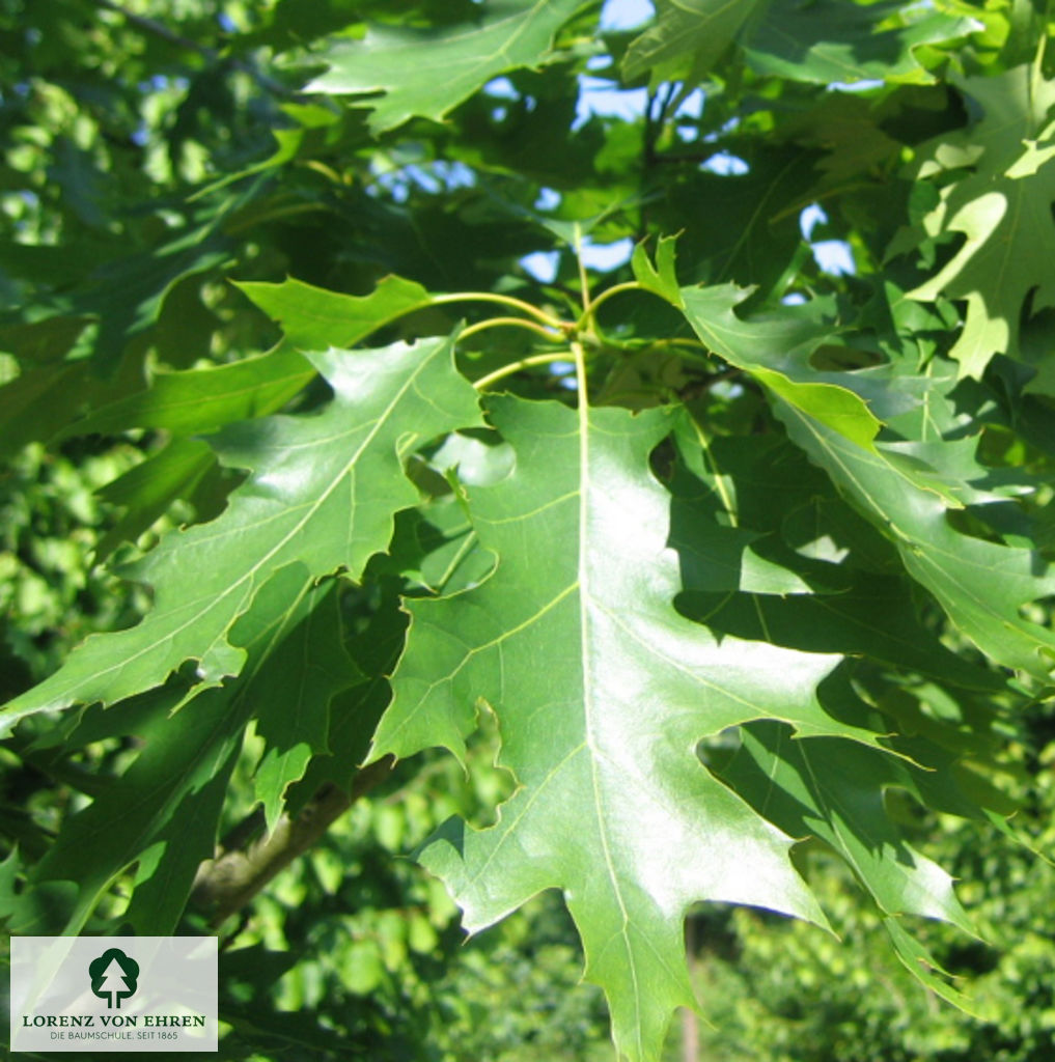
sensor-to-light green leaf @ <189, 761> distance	23 inches
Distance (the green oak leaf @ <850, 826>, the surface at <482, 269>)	11 inches
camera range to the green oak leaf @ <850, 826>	22 inches
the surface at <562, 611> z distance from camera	22 inches
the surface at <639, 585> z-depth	22 inches
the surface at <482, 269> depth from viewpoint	29 inches
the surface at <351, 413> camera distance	23 inches
